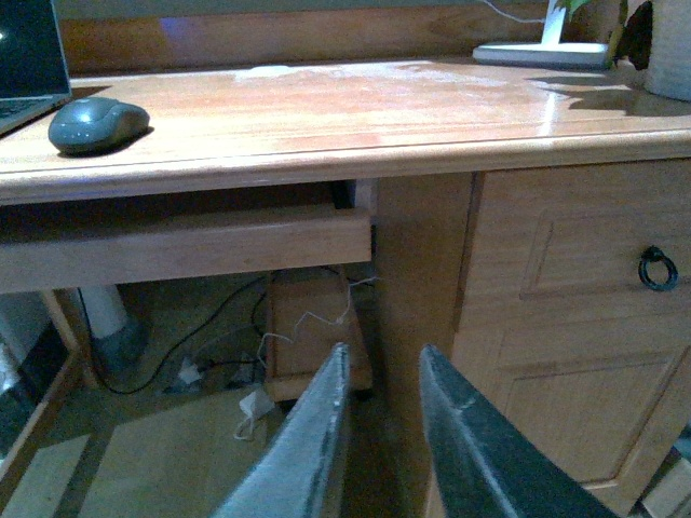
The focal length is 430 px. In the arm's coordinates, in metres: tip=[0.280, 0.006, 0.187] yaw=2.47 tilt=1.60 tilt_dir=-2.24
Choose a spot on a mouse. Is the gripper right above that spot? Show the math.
Mouse: at (92, 124)
Where the gripper would land: (380, 457)
Offset right in the picture ≈ -0.210 m
Offset up in the picture ≈ 0.271 m
Picture right, in the arm's axes = (cos(yaw), sin(yaw)) = (cos(2.47), sin(2.47)) = (-0.783, 0.622)
Picture up, in the arm's axes = (-sin(yaw), cos(yaw)) = (-0.622, -0.783)
Move = offset right * picture right + offset up * picture up = -0.210 * (-0.783, 0.622) + 0.271 * (-0.622, -0.783) = (-0.004, -0.343) m
Target = tip + move = (0.280, 0.006) + (-0.004, -0.343) = (0.276, -0.337) m
Distance to move = sqrt((-0.004)^2 + (-0.343)^2) = 0.343 m
Lined up (within 0.02 m)? 0.343 >= 0.02, so no
